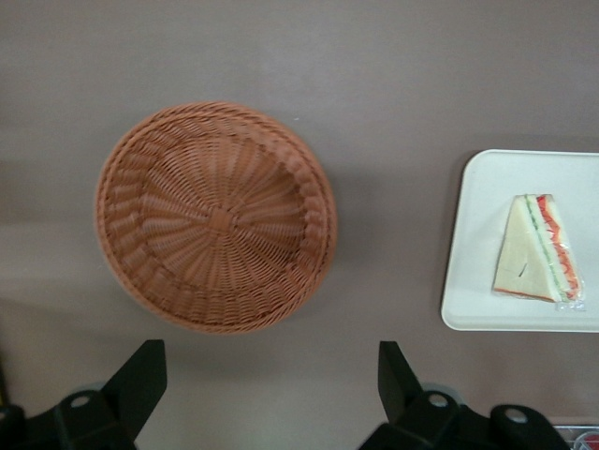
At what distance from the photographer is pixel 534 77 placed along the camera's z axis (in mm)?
449

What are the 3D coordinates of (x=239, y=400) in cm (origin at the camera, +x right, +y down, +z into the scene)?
(-10.2, 27.7, 58.6)

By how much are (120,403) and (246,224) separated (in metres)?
0.375

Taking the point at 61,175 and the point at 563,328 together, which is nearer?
the point at 61,175

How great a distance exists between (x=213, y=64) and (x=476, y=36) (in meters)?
0.319

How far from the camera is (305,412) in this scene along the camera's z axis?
59.5cm

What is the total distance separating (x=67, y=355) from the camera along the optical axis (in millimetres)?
556

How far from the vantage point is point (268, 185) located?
0.466m

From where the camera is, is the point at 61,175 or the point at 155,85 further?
the point at 61,175

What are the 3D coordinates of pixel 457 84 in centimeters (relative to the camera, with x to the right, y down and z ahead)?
(19.3, -18.1, 45.0)

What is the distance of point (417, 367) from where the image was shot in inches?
22.51

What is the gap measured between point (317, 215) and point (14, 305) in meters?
0.466

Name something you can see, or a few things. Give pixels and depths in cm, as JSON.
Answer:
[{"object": "reddish-brown wicker basket", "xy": [215, 216], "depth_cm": 48.0}, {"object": "cream tray", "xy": [487, 187], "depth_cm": 48.7}, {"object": "sandwich", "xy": [535, 251], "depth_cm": 44.6}]

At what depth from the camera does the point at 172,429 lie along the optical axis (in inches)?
23.66

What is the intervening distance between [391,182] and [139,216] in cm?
33.7

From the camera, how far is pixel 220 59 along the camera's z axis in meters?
0.437

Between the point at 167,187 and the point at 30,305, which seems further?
the point at 30,305

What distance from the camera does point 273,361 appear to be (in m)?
0.565
